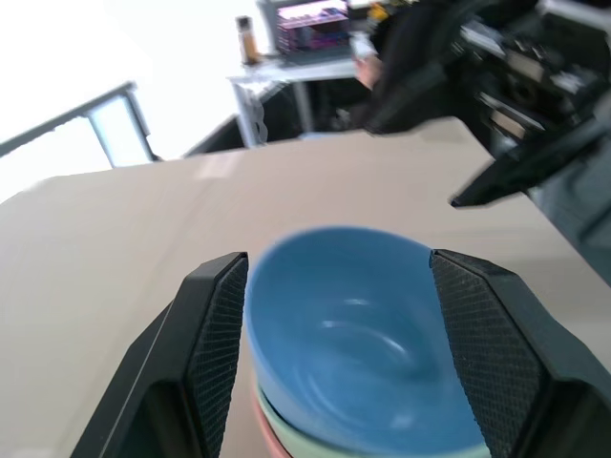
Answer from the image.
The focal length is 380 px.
Question: Let me know the depth of the green bowl at [306, 445].
Options: 23.1 cm | 37.1 cm | 14.4 cm
Answer: 14.4 cm

Question: Let me know the depth of the surface at [489, 372].
Options: 22.8 cm | 15.5 cm | 7.1 cm | 10.5 cm
Answer: 7.1 cm

Question: Let me know the depth of the surface at [294, 405].
Options: 31.5 cm | 20.9 cm | 13.9 cm
Answer: 13.9 cm

Question: Let me know the depth of the surface at [197, 329].
Options: 21.8 cm | 6.5 cm | 3.6 cm | 11.9 cm
Answer: 6.5 cm

